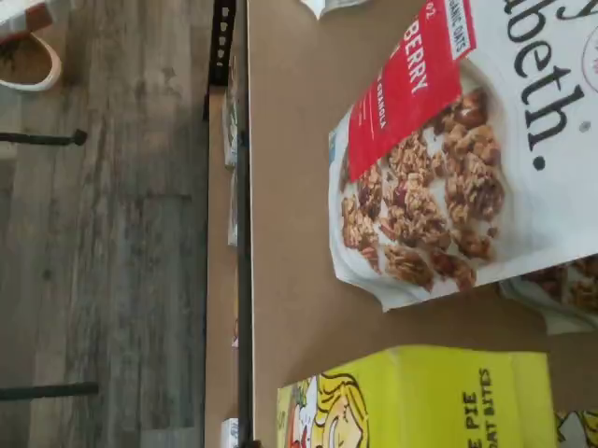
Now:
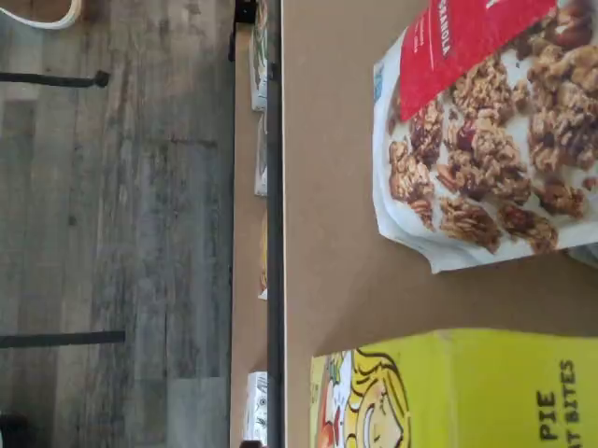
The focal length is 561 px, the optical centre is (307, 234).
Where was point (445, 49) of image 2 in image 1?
[382, 123]
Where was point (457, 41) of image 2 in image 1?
[390, 118]
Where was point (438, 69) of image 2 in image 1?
[377, 140]
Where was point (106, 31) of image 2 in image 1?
[84, 92]
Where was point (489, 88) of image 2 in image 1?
[414, 156]
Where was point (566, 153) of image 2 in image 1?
[474, 208]
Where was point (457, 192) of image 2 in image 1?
[396, 240]
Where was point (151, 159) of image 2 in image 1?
[127, 213]
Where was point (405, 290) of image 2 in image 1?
[359, 327]
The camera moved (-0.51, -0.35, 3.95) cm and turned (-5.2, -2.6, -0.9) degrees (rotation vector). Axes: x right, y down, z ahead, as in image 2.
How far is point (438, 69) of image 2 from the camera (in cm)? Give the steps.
In image 1: (377, 140)
Lens distortion: small
Without the rotation = (377, 140) rotated by (5.2, 2.6, 0.9) degrees = (407, 87)
Disparity in x = 407 − 438 = -31 px
Pixels from centre = 407 − 307 = 100 px
Depth = (focal length × move right − pixels from centre × move ahead) / disparity = (561 × (-0.51) − 100 × 3.95) / (-31) = (-286.11 − 395) / (-31) = -681.11 / (-31) = 22.0 cm
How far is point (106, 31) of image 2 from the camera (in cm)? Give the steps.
In image 1: (84, 92)
Lens distortion: small
Without the rotation = (84, 92) rotated by (5.2, 2.6, 0.9) degrees = (110, 36)
Disparity in y = 36 − 31 = 5 px, too small to triangulate
Depth ≈ 108.0 cm
